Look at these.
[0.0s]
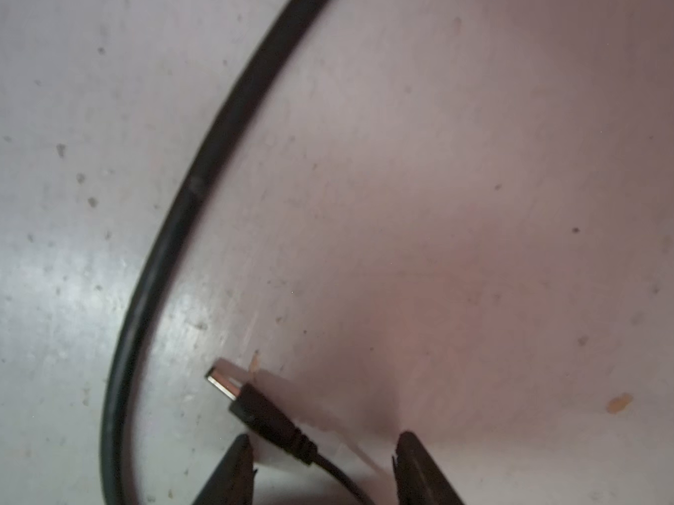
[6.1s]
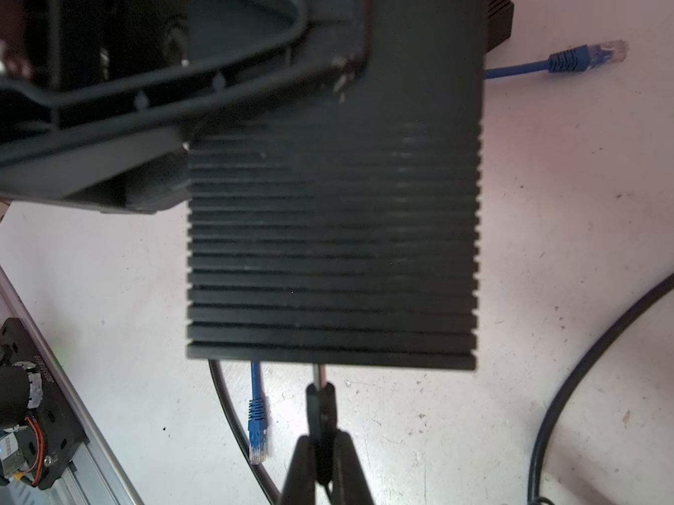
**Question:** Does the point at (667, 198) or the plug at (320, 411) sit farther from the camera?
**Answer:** The point at (667, 198) is the farther one.

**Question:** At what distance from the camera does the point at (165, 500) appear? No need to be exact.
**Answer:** About 0.29 meters.

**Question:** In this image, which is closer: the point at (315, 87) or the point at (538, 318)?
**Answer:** The point at (315, 87) is nearer.

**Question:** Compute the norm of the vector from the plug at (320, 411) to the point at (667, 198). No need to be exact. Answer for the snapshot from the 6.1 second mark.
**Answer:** Around 0.25 meters.

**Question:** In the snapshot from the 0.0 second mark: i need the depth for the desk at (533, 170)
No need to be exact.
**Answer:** 0.08 meters from the camera.

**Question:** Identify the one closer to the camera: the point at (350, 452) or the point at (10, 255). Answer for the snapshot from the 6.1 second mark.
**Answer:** The closer one is the point at (350, 452).

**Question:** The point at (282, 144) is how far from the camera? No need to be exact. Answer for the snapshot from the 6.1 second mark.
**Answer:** The depth is 0.07 meters.

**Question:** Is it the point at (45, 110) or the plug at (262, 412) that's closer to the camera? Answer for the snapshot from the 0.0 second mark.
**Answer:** The point at (45, 110) is closer to the camera.

